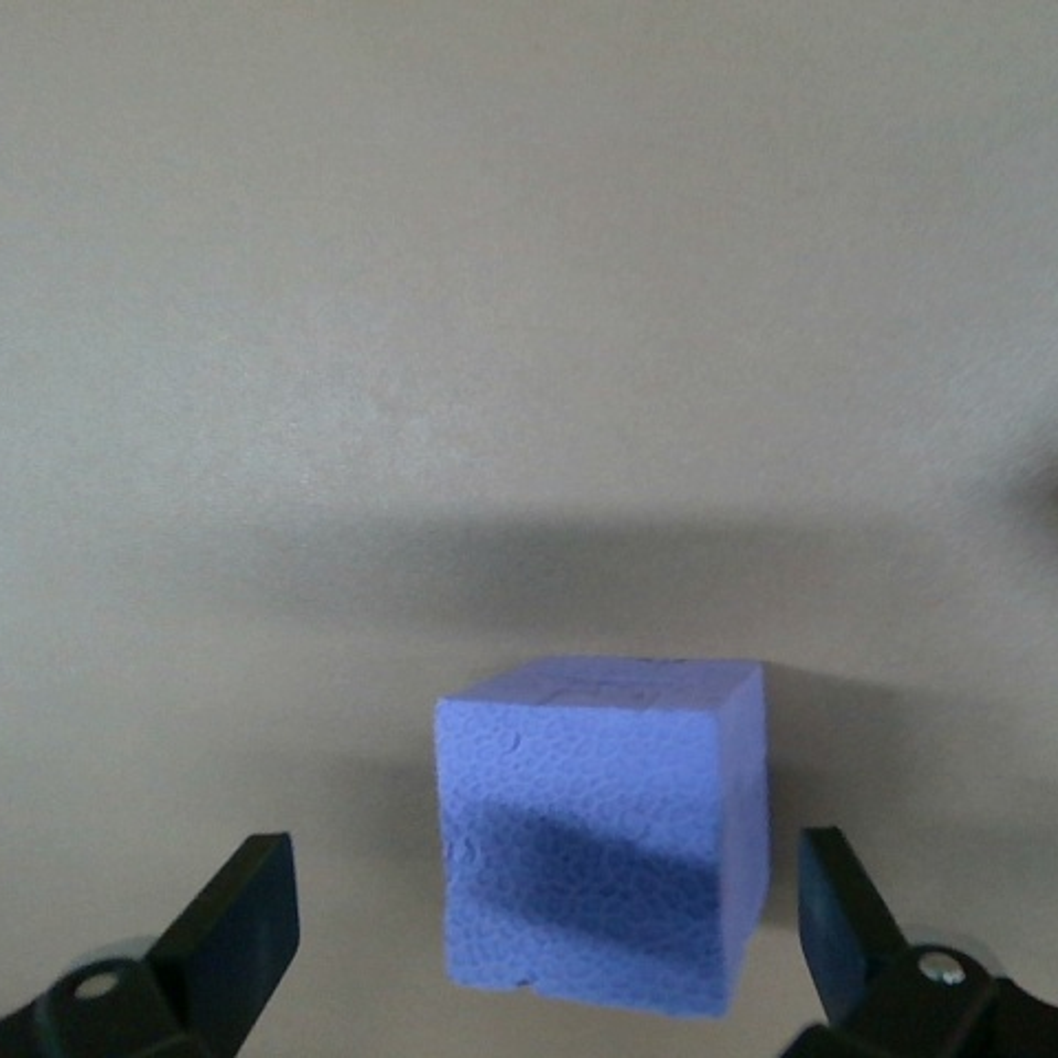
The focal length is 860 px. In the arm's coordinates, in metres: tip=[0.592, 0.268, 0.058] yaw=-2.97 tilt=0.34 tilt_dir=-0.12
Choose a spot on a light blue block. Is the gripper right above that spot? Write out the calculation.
Light blue block: pixel (602, 781)
Where the gripper would land: (549, 842)
Error right in the picture ≈ 0.010 m
Error up in the picture ≈ 0.012 m
Picture right, in the arm's axes = (cos(yaw), sin(yaw)) = (cos(-2.97), sin(-2.97)) = (-0.985, -0.171)
Picture up, in the arm's axes = (-sin(yaw), cos(yaw)) = (0.171, -0.985)
Move = error right * picture right + error up * picture up = 0.010 * (-0.985, -0.171) + 0.012 * (0.171, -0.985) = (-0.008, -0.014) m
Target = tip + move = (0.592, 0.268) + (-0.008, -0.014) = (0.584, 0.254) m
Distance to move = sqrt((-0.008)^2 + (-0.014)^2) = 0.016 m
Lined up (within 0.02 m)? 0.016 < 0.02, so yes
